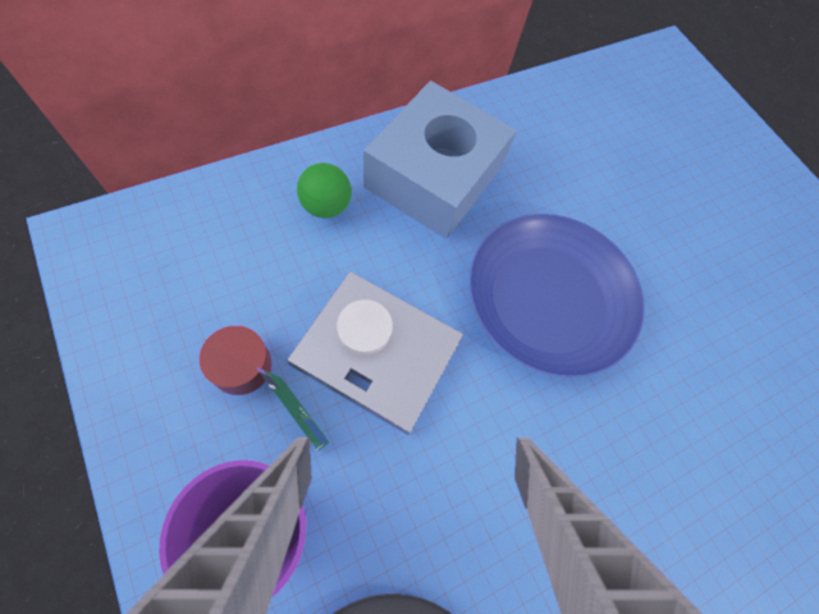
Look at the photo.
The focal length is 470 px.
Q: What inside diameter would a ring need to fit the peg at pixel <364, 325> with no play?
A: 4.4 cm
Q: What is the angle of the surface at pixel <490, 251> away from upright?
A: 51 deg
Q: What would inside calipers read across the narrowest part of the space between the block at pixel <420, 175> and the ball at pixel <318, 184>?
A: 1.8 cm
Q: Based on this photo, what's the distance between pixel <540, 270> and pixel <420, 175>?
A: 14.2 cm
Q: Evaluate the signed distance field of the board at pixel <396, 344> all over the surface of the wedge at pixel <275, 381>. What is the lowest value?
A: 1.1 cm
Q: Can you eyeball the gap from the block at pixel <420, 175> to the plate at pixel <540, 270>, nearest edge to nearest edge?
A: 3.1 cm
